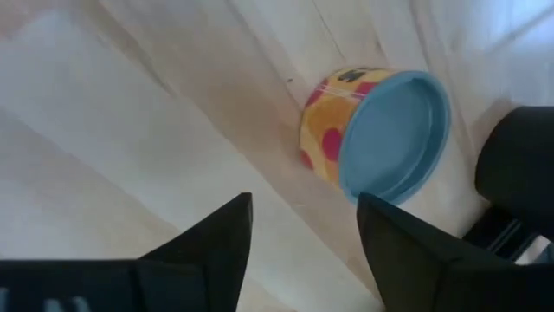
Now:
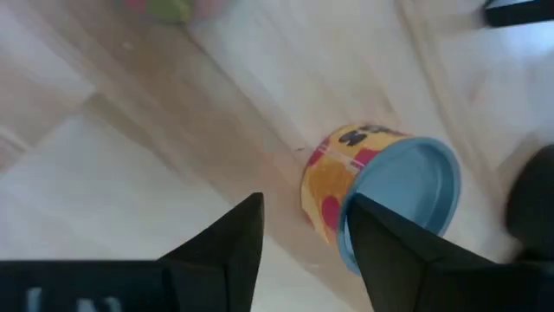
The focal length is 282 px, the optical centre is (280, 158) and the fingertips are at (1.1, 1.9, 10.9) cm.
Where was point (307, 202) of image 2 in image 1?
[306, 140]
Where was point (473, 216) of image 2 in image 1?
[451, 170]
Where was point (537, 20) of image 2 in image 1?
out of view
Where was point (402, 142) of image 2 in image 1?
[398, 75]
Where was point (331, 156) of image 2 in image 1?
[331, 92]
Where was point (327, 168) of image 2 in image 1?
[327, 104]
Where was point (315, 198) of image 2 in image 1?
[314, 135]
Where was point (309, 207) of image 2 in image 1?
[308, 145]
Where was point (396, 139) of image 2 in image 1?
[392, 72]
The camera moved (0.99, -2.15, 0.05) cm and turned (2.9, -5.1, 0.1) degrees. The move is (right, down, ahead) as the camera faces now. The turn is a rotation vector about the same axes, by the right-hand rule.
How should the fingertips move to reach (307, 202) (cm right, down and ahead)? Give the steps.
In image 1: (306, 140)
Lens distortion: small
With the camera's turn undone = (306, 140) rotated by (-2.9, 5.1, -0.1) degrees = (332, 154)
Shift in y = 154 - 202 = -48 px
Pixels from centre = 154 - 158 = -4 px
Depth = (focal length * move down - pixels from centre * move ahead) / shift = (282 * (-2.15) - (-4) * 0.05) / (-48) = (-606.3 - (-0.2)) / (-48) = -606.1 / (-48) = 12.6 cm
Right of the camera = (x - centre x) * depth / focal length = (307 - 280) * 12.6 / 282 = 1.2 cm
Down from the camera = (y - centre y) * depth / focal length = (202 - 158) * 12.6 / 282 = 2.0 cm
Offset = (right, down, depth) - fingertips = (1.2, 2.0, 12.6) - (1.1, 1.9, 10.9) = (0.1, 0.1, 1.7) cm
If I closed now, would that point be between the fingertips? no
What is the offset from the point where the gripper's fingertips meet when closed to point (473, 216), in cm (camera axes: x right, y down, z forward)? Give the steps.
In image 1: (451, 170)
Lens distortion: small
With the camera's turn undone = (451, 170) rotated by (-2.9, 5.1, -0.1) degrees = (488, 185)
Shift in y = 185 - 216 = -31 px
Pixels from centre = 185 - 158 = 27 px
Depth = (focal length * move down - pixels from centre * move ahead) / shift = (282 * (-2.15) - 27 * 0.05) / (-31) = (-606.3 - 1.35) / (-31) = -607.65 / (-31) = 19.6 cm
Right of the camera ≈ 13.6 cm
Down from the camera ≈ 4.1 cm
Offset = (right, down, depth) - fingertips = (13.6, 4.1, 19.6) - (1.1, 1.9, 10.9) = (12.5, 2.2, 8.7) cm
If I closed now, would that point be between the fingertips? no
